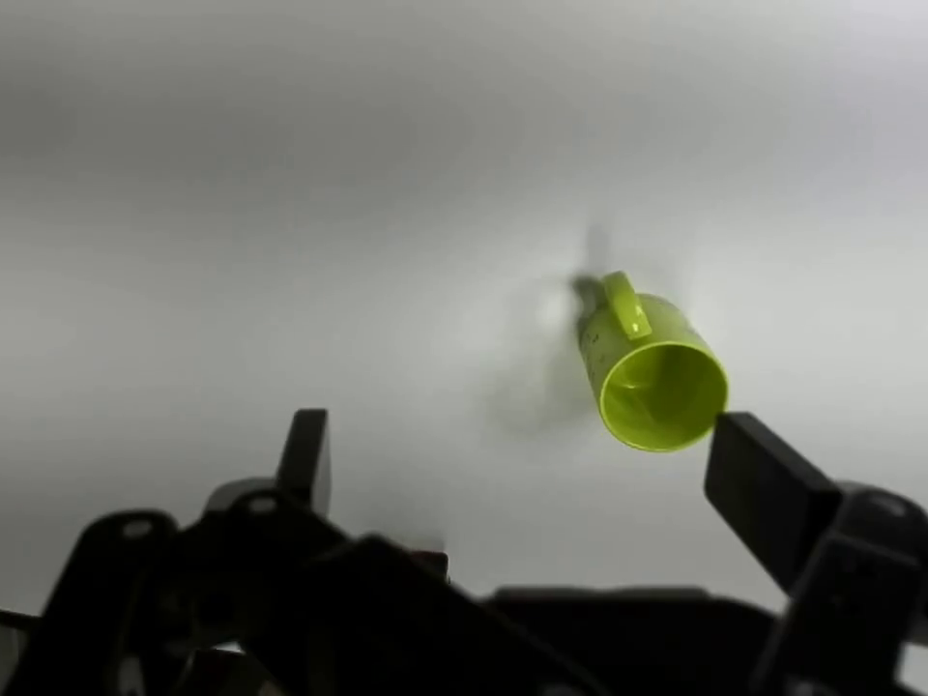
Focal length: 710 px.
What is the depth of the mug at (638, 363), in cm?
52.0
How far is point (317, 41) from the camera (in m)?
0.496
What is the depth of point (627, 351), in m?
0.465
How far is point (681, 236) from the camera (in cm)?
52.7
